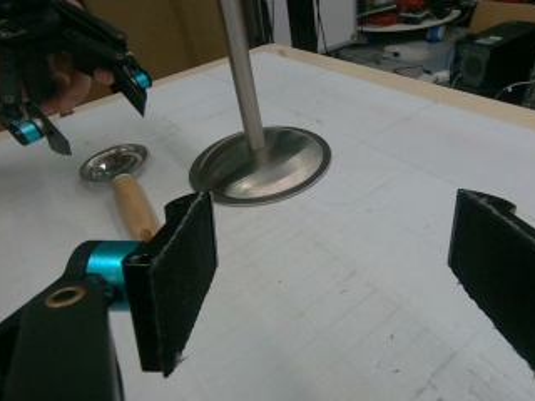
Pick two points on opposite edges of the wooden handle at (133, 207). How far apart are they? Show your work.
True span: about 2.2 cm
Opposite edges: (123, 212), (147, 201)
Span in pixels = sqrt((147 - 123)^2 + (212 - 201)^2) = 26 px
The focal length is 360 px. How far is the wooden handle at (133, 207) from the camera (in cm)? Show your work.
Distance from the camera = focal length * true span / span in pixels = 360 * 2.2 / 26 = 30.5 cm
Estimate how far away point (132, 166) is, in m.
0.39
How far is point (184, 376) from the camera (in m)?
0.21
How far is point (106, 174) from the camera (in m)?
0.39
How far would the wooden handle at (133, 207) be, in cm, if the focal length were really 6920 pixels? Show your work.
Distance from the camera = focal length * true span / span in pixels = 6920 * 2.2 / 26 = 585.5 cm
